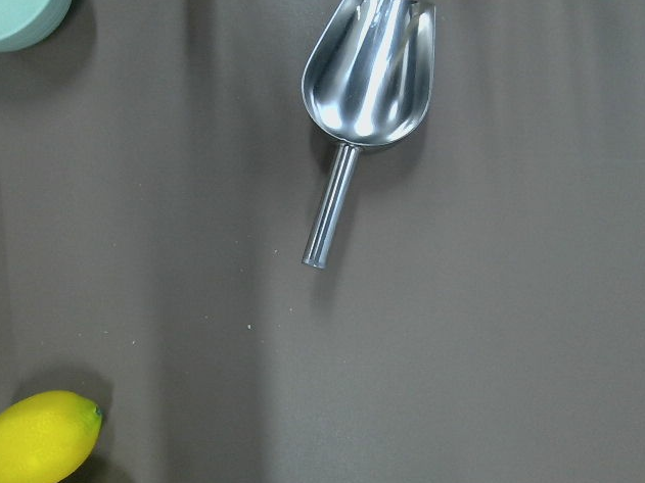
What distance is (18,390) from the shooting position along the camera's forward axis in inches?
15.71

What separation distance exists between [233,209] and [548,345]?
0.29m

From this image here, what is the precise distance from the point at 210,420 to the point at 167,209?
18.1 centimetres

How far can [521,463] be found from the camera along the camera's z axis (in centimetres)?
39.5

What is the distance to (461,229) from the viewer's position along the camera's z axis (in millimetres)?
399

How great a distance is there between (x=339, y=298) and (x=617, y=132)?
27.5cm

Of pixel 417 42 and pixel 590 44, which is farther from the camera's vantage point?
pixel 590 44

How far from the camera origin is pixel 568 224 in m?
0.40

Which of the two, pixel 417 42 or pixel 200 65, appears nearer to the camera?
pixel 417 42

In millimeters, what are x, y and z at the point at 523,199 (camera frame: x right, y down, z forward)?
(170, -35, 399)

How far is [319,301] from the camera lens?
0.40 meters

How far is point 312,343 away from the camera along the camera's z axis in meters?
0.40

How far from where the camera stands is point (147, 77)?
0.41 metres

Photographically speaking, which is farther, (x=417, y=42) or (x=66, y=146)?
(x=66, y=146)

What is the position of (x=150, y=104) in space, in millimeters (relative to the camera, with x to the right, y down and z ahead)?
(-147, -117, 404)

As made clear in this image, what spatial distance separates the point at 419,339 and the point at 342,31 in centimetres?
26.0

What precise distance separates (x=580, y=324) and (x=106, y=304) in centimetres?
39.9

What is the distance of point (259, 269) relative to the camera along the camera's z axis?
1.312 ft

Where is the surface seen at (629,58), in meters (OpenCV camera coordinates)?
(0.262, -0.157, 0.402)

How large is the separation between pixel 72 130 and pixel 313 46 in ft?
0.72

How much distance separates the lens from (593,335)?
0.40m
